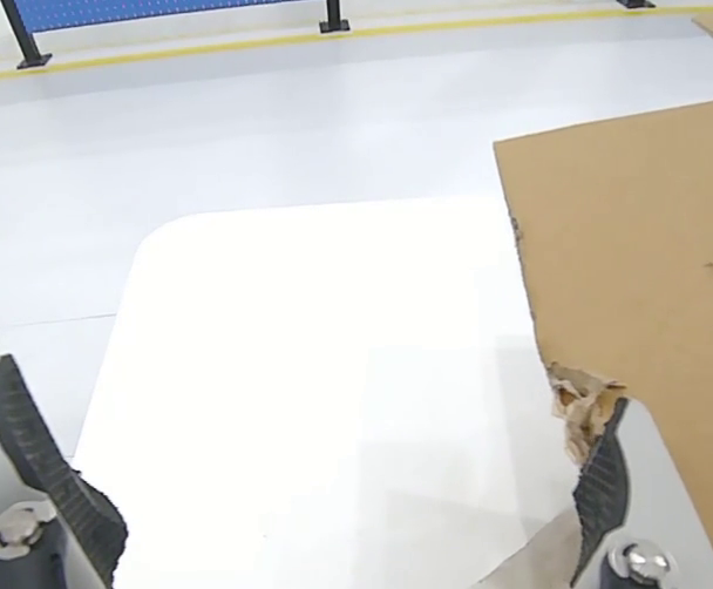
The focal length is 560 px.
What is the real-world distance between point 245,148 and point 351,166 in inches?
15.48

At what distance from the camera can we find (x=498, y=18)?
9.246ft

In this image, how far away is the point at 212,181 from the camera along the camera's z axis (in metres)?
1.867

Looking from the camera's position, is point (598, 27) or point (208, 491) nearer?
point (208, 491)

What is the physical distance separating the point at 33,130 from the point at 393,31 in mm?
1629

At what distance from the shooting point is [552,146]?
0.848 feet

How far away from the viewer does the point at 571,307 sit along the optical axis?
188 mm

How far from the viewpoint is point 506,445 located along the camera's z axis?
1.008ft

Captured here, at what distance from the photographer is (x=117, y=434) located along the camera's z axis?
1.033 ft

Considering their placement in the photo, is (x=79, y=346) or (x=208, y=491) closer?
(x=208, y=491)

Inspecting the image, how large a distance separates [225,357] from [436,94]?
6.888ft

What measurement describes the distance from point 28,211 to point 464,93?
1616mm

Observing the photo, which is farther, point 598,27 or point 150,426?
point 598,27

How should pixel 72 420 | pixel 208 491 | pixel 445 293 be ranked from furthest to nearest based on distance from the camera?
pixel 72 420
pixel 445 293
pixel 208 491

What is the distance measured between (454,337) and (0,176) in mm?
2096

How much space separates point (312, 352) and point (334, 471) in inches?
3.46

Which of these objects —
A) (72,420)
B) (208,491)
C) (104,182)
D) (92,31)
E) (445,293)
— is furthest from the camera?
(92,31)

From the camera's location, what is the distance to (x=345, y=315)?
1.263 feet

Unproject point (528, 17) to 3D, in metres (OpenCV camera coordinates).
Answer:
(0.798, -1.284, 2.822)

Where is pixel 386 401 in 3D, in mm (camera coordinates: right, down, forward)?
(18, 64, 331)

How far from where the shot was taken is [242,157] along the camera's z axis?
1968mm

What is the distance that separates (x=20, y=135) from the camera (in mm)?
2162

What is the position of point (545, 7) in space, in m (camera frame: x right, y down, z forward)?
(0.892, -1.346, 2.864)
